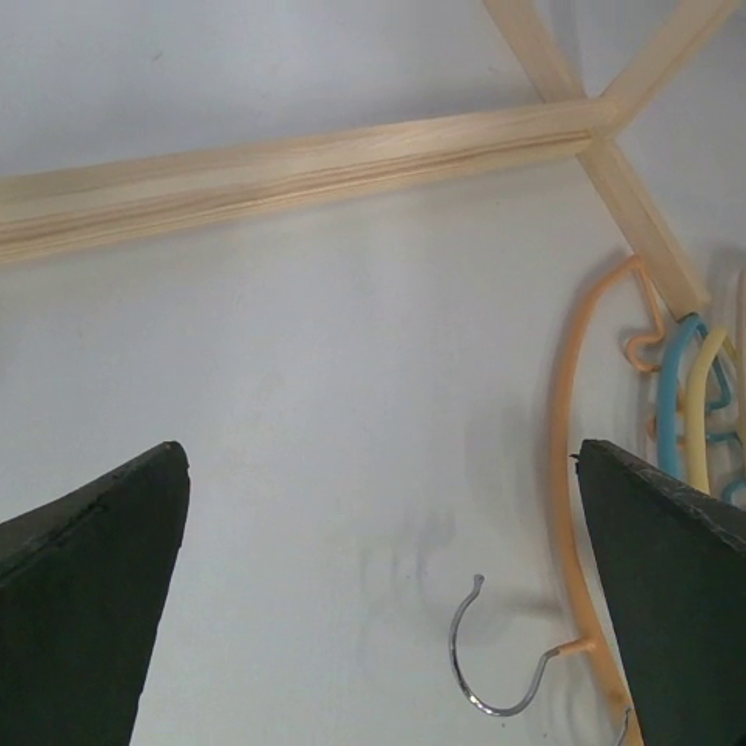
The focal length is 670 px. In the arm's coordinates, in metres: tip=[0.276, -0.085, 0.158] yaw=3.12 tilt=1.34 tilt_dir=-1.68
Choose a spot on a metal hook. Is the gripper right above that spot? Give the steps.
Metal hook: at (485, 707)
Spot straight below the gripper: (254, 567)
Offset right in the picture ≈ 0.105 m
Offset up in the picture ≈ -0.055 m
Picture right, in the arm's axes = (cos(yaw), sin(yaw)) = (cos(3.12), sin(3.12)) = (-1.000, 0.022)
Picture up, in the arm's axes = (-sin(yaw), cos(yaw)) = (-0.022, -1.000)
Move = offset right · picture right + offset up · picture up = 0.105 · (-1.000, 0.022) + (-0.055) · (-0.022, -1.000) = (-0.104, 0.057) m
Target = tip + move = (0.276, -0.085) + (-0.104, 0.057) = (0.172, -0.028) m
Distance to move = √((-0.104)² + 0.057²) = 0.119 m
Lined up (within 0.02 m)? 0.119 ≥ 0.02, so no
